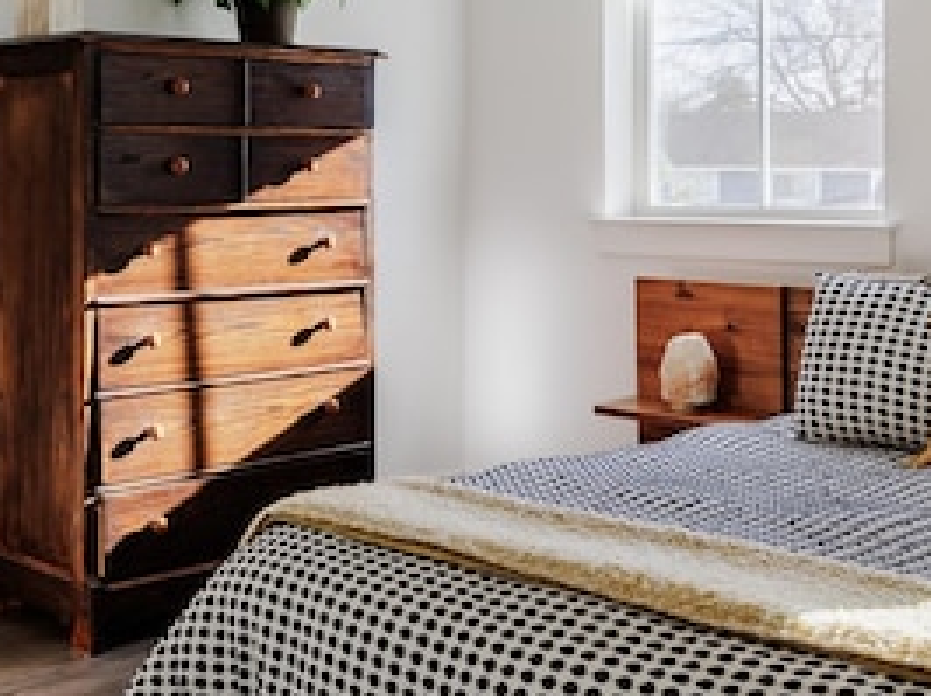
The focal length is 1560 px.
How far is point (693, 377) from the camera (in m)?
4.203
